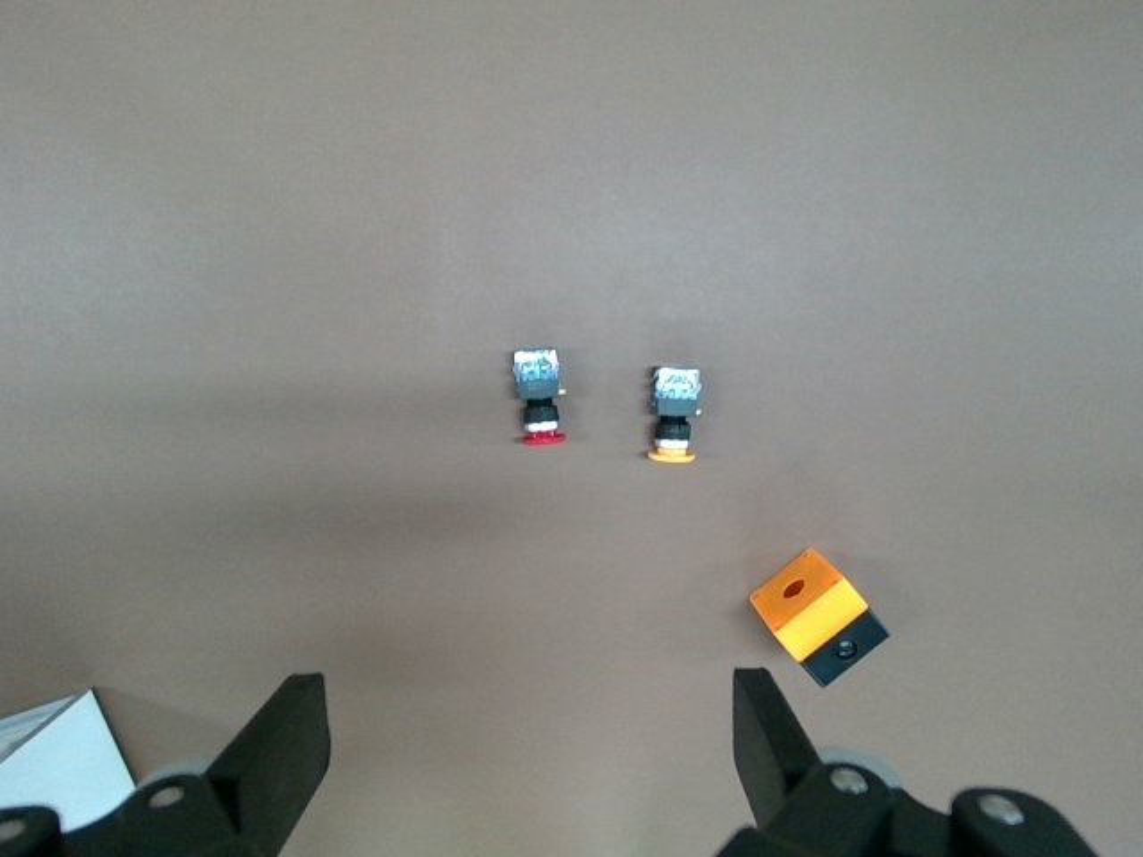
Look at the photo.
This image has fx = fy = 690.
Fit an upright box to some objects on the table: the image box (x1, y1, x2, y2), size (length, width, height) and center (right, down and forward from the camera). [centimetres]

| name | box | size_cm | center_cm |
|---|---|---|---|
| orange and black block | [750, 548, 889, 686] | [7.2, 7.0, 7.7] | [20.1, 15.2, 57.3] |
| small blue toy figure | [513, 348, 566, 446] | [7.7, 3.4, 2.8] | [-2.6, -2.6, 56.2] |
| small blue toy figure | [648, 366, 702, 464] | [7.7, 3.6, 2.8] | [8.3, -1.2, 56.7] |

